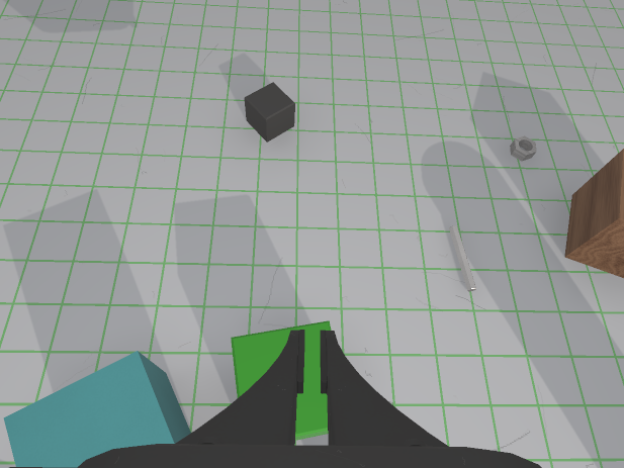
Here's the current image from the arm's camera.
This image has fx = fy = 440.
What's the camera depth reading for the nut @ x=526, y=146?
Answer:
about 34.3 cm
Which of the cube @ x=270, y=111 and the block @ x=98, y=415 is at the greater distance from the camera?
Answer:
the cube
distance camera the surface at x=202, y=30
Answer:
about 38.3 cm
Estimate the camera's range to the surface at x=452, y=429.
Answer:
about 24.8 cm
Checking: how far is the surface at x=261, y=216 from my camera right now?
Answer:
about 30.2 cm
When you look at this picture and think about how far things are from the camera, which would you say is nearer, the surface at x=545, y=70 or the surface at x=453, y=211?
Answer:
the surface at x=453, y=211
From this vantage point, how far off is the surface at x=127, y=301?
Answer:
about 26.9 cm
